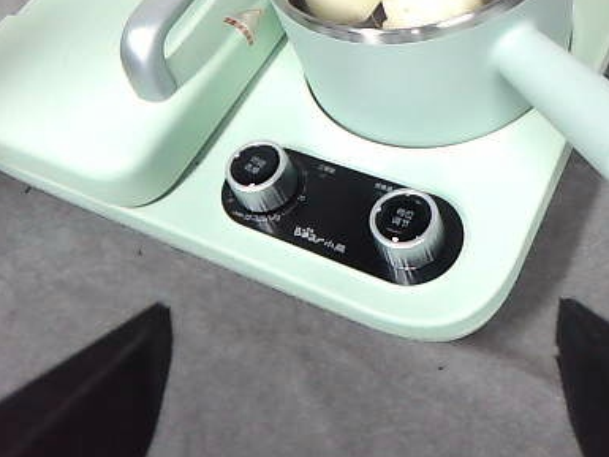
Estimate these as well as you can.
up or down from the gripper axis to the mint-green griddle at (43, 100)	down
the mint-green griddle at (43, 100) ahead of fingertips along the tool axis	29 cm
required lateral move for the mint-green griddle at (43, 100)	left
